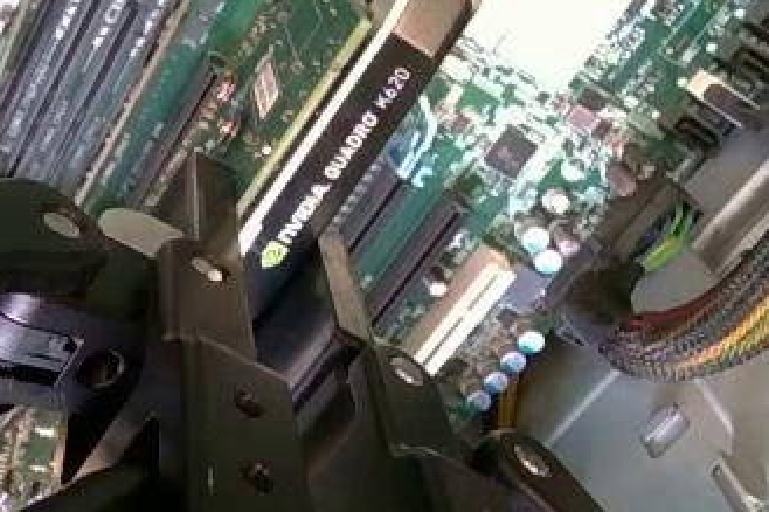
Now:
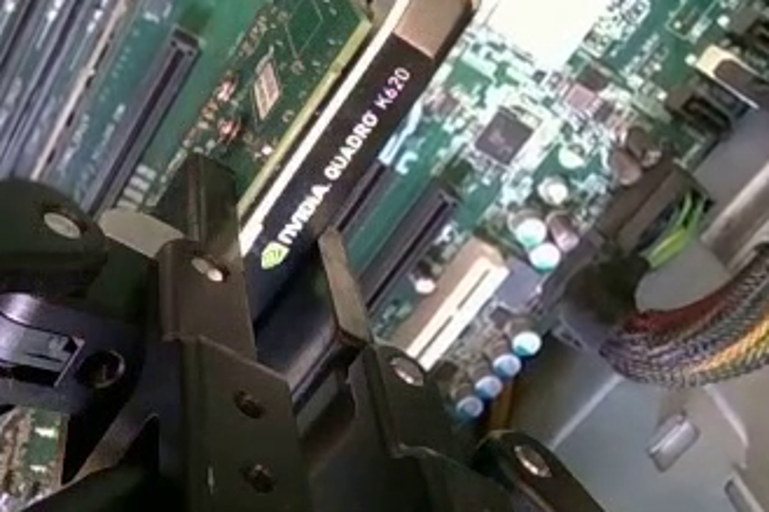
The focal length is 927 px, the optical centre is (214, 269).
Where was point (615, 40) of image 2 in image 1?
[613, 65]
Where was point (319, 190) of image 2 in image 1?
moved
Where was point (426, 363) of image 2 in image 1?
[436, 361]
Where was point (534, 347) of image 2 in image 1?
[538, 345]
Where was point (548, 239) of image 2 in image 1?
[551, 246]
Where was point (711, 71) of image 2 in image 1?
[701, 94]
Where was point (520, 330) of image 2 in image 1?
[525, 330]
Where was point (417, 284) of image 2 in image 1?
[430, 287]
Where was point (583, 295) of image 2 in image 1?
[583, 297]
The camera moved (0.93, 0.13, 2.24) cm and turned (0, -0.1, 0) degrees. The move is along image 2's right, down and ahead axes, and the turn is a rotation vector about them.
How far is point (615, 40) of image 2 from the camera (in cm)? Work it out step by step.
In image 1: (613, 65)
Lens distortion: small
Corrected for the turn = (613, 65) rotated by (0, 0.1, 0) degrees = (615, 65)
Disparity in y = 65 - 40 = 25 px
Pixels from centre = 65 - 269 = -204 px
Depth = (focal length * move down - pixels from centre * move ahead) / disparity = (927 * 0.13 - (-204) * 2.24) / 25 = (120.51 - (-456.96)) / 25 = 577.47 / 25 = 23.1 cm
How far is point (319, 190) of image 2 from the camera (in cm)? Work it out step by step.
In image 1: it moved, so can't triangulate
Depth ~ 14.0 cm
